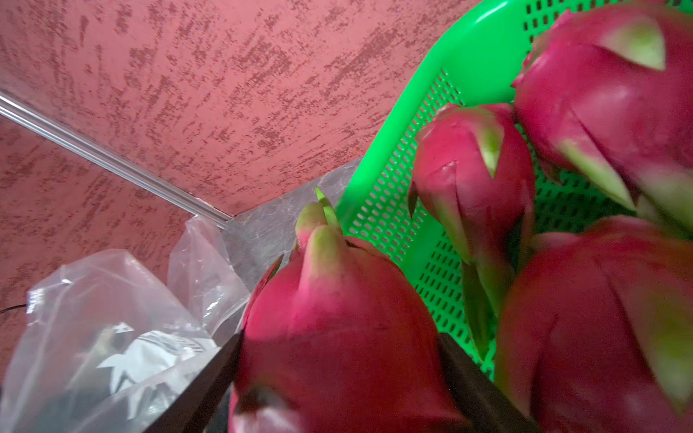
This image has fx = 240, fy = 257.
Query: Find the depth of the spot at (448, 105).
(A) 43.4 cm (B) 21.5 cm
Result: (B)
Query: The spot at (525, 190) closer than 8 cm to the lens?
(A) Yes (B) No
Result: (B)
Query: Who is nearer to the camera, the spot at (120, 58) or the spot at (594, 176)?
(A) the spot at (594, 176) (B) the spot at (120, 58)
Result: (A)
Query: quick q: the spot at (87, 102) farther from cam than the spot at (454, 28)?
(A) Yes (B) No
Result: (A)
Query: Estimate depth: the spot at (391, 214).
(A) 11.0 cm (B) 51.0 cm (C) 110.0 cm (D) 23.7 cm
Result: (D)
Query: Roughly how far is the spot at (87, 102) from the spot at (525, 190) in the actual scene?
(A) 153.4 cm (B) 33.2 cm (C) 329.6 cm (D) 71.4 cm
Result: (D)
